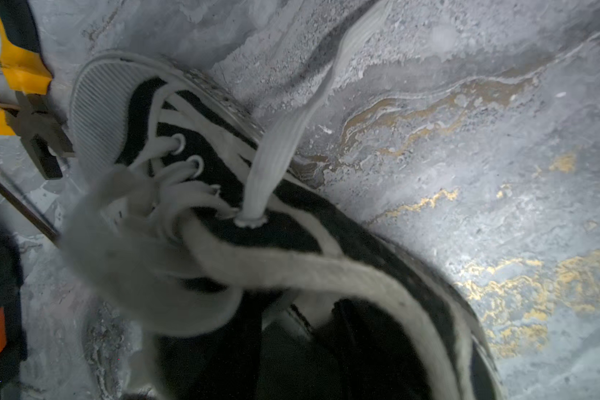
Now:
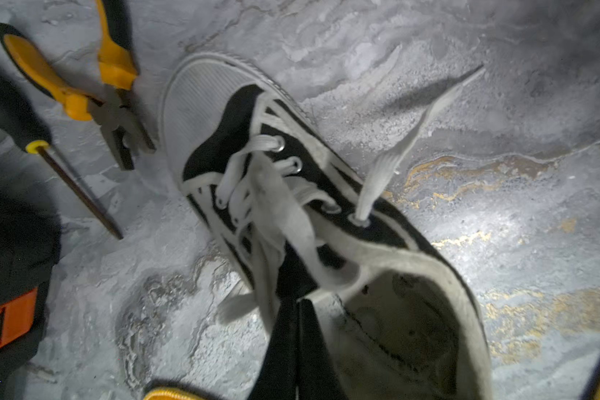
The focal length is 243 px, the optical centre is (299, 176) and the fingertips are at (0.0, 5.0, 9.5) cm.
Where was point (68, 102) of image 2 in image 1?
out of view
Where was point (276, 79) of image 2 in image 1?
[179, 52]
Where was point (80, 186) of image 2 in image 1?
[25, 204]
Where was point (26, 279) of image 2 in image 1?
out of view
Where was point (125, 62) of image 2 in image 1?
[32, 64]
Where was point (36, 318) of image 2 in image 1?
[10, 339]
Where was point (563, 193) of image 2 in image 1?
[552, 119]
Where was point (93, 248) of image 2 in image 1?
[49, 264]
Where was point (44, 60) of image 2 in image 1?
out of view
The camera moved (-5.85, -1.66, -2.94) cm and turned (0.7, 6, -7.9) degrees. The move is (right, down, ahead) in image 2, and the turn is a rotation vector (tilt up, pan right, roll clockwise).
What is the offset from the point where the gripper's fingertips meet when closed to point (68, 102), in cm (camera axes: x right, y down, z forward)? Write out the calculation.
Match in image 1: out of view, so can't triangulate
Depth ≈ 17.3 cm
Right of the camera ≈ -16.4 cm
Down from the camera ≈ -4.9 cm
Offset = (right, down, depth) - fingertips = (-16.4, -4.9, 17.3) - (0.0, 5.0, 9.5) = (-16.4, -9.9, 7.8) cm
Between the fingers? no
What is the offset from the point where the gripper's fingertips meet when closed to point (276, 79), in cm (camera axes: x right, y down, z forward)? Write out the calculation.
Match in image 1: (179, 52)
Lens distortion: small
With the camera's turn undone = (179, 52) rotated by (-0.7, -6, 7.9) degrees = (166, 31)
Shift in x = 166 - 276 = -110 px
Pixels from centre = 166 - 299 = -133 px
Depth = (focal length × move right - pixels from centre × move ahead) / shift = (243 × (-5.85) - (-133) × (-2.94)) / (-110) = (-1421.55 - 391.02) / (-110) = -1812.57 / (-110) = 16.5 cm
Right of the camera ≈ -1.5 cm
Down from the camera ≈ -6.2 cm
Offset = (right, down, depth) - fingertips = (-1.5, -6.2, 16.5) - (0.0, 5.0, 9.5) = (-1.5, -11.2, 7.0) cm
Between the fingers? no
